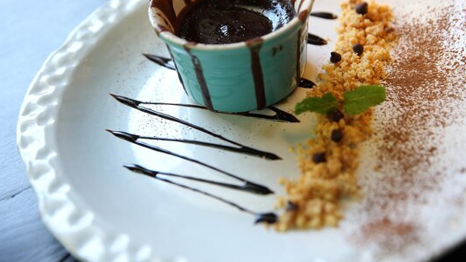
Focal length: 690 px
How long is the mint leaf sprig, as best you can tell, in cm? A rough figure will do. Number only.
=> 4
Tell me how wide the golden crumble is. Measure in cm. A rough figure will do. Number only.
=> 3
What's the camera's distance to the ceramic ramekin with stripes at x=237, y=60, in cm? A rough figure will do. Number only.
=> 31
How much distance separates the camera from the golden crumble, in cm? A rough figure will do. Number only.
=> 31
